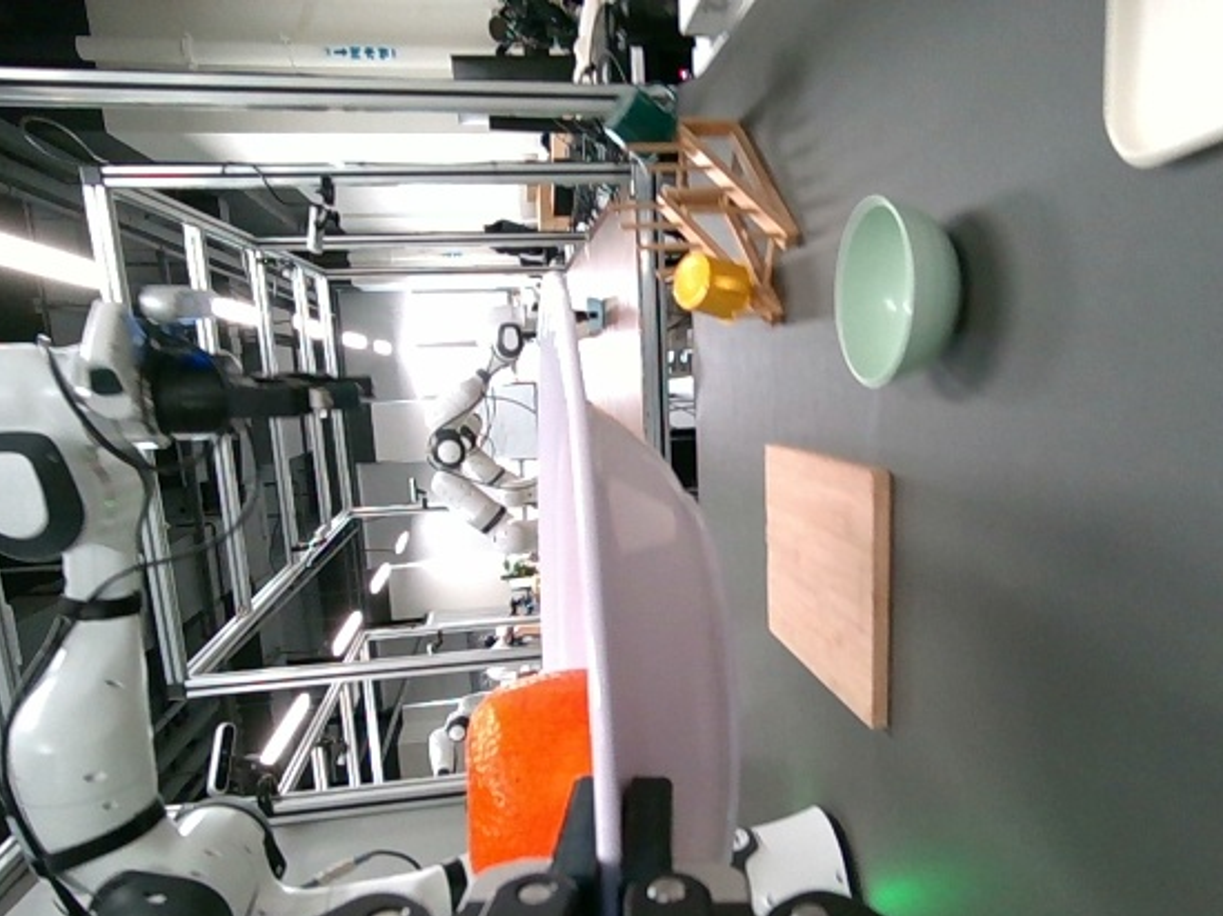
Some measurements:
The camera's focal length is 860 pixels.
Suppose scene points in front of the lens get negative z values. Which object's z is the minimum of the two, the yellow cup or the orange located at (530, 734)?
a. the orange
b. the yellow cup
b.
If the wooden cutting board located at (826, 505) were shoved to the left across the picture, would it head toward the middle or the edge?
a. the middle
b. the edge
a.
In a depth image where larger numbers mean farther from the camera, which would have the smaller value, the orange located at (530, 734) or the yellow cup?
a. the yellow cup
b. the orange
b.
